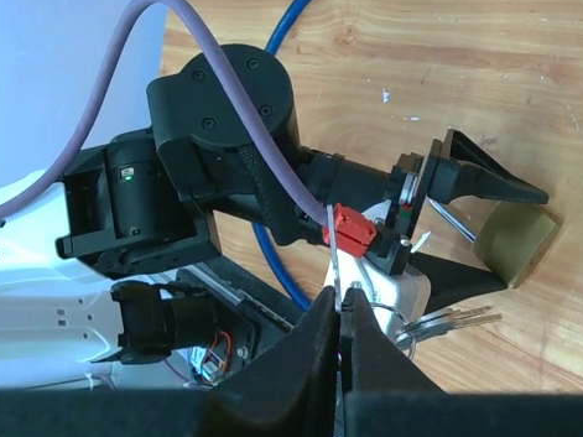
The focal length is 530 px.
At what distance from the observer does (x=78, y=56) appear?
80.9 cm

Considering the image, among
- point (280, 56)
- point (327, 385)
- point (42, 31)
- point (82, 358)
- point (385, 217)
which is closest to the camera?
point (327, 385)

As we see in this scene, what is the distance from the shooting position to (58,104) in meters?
0.81

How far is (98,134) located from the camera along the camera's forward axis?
848 millimetres

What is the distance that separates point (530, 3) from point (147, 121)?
643 mm

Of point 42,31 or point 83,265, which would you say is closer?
point 83,265

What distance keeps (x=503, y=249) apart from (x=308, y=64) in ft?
0.99

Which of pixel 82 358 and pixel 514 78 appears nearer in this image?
pixel 514 78

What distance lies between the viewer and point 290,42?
0.59 metres

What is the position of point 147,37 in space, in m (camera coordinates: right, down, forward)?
(-0.210, -0.270, 0.837)

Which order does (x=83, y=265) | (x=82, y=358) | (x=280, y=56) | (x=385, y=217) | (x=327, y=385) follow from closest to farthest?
(x=327, y=385) < (x=385, y=217) < (x=83, y=265) < (x=82, y=358) < (x=280, y=56)

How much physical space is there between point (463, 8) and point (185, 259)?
28.8 centimetres

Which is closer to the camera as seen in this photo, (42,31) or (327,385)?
(327,385)

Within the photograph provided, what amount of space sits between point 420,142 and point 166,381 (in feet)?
1.77

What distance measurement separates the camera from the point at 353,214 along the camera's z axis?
9.84 inches

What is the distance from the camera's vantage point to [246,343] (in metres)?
0.63

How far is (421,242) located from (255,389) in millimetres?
373

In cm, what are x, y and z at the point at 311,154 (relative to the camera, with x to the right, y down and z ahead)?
(1.3, -3.7, 31.4)

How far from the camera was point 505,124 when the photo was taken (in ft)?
1.24

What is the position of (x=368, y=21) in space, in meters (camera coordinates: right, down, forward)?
(0.073, -0.184, 0.495)

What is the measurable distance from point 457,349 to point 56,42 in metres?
0.69

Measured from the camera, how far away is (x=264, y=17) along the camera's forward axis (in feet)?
2.06

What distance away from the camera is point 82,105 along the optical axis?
83.3 cm
